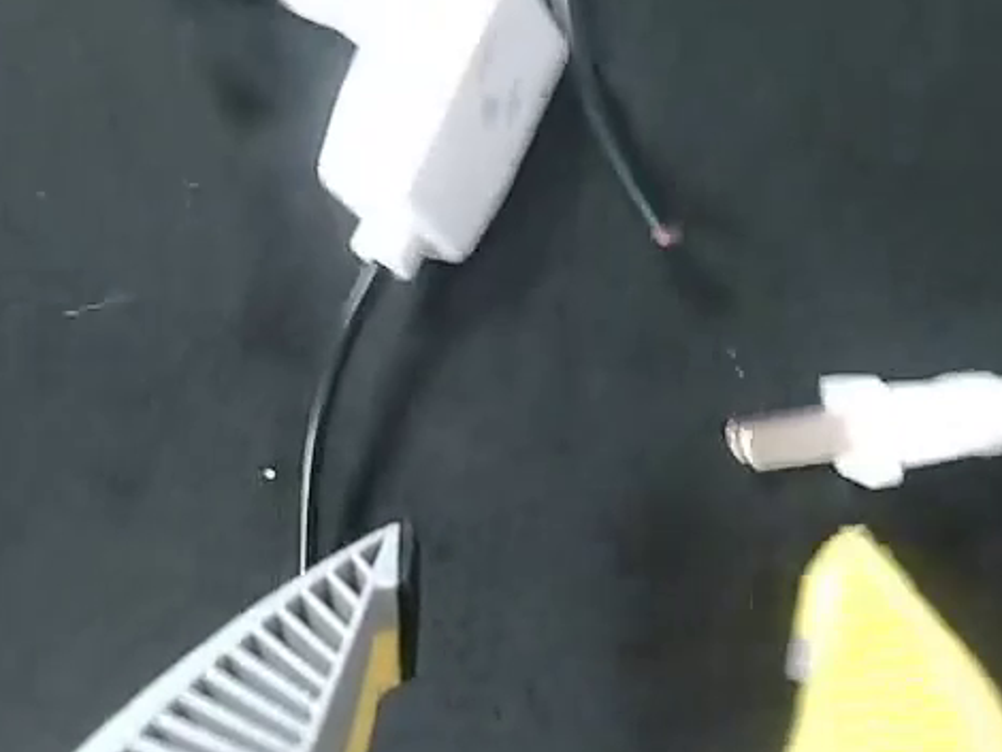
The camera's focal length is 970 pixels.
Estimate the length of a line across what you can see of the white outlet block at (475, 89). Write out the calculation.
True size ≈ 4.7 cm
Endpoints: (327, 128), (563, 67)
Apparent size = √((563 - 327)² + (128 - 67)²) = 244 px
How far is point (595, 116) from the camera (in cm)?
18.2
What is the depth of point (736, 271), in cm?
16.7
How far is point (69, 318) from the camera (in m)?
0.21
